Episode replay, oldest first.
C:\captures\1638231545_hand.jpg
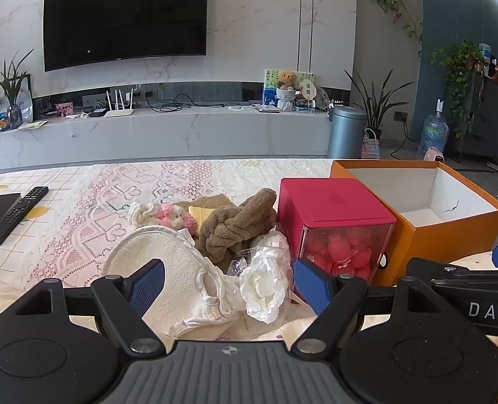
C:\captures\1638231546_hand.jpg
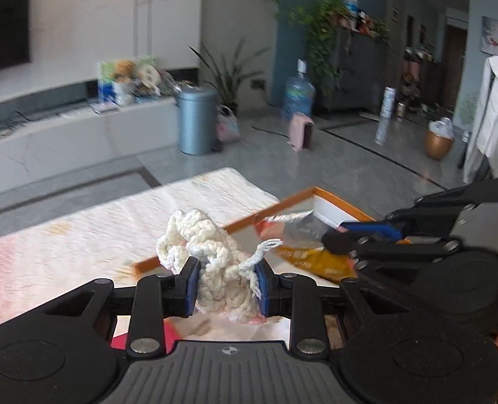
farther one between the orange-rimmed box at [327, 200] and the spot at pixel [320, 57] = The spot at pixel [320, 57]
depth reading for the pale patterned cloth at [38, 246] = 39 centimeters
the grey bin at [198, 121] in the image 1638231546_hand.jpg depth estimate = 162 centimeters
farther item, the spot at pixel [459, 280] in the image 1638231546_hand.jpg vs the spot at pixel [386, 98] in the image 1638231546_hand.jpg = The spot at pixel [386, 98] in the image 1638231546_hand.jpg
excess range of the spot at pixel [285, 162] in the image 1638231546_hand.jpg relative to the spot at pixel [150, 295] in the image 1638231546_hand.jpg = 166 centimeters
